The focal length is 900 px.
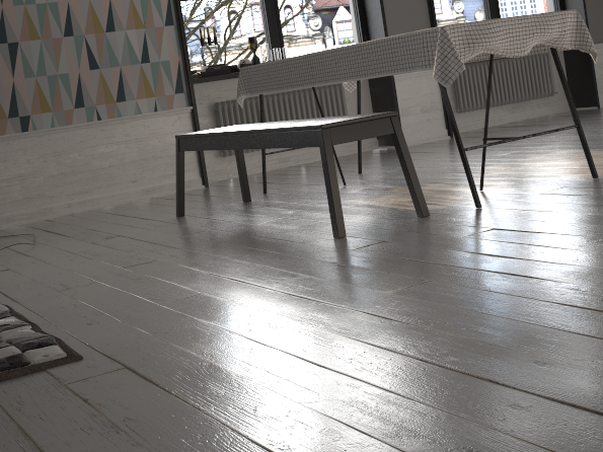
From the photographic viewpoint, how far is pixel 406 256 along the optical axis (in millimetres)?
3083

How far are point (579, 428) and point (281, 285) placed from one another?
58.1 inches

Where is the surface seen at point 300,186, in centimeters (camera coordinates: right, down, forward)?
(-1, -25, 563)

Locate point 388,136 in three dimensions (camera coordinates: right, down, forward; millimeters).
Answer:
(722, -745, 7455)

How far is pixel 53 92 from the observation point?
5.89 meters

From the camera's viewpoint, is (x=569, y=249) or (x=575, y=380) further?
(x=569, y=249)

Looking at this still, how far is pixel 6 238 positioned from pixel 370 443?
4.04m

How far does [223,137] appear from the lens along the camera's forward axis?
14.5 feet

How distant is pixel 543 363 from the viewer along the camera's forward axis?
6.15ft

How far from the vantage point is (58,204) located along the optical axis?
596 cm

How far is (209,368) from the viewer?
2.14m

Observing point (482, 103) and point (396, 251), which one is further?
point (482, 103)

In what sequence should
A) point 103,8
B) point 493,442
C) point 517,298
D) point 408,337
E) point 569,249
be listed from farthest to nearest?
1. point 103,8
2. point 569,249
3. point 517,298
4. point 408,337
5. point 493,442

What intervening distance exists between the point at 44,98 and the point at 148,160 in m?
0.85

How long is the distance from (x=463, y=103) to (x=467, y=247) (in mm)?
5090

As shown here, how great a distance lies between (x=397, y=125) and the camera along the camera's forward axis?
3.80 metres

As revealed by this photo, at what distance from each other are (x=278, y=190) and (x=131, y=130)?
1261 millimetres

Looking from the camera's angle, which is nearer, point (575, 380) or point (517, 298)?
point (575, 380)

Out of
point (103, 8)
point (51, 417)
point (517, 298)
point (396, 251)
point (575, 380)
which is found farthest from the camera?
point (103, 8)

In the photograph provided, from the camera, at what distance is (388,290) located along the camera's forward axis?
105 inches

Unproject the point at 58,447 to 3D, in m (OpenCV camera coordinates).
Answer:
(-0.47, 0.43, 1.78)

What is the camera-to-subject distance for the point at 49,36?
19.2 ft

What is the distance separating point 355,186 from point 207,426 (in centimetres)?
352
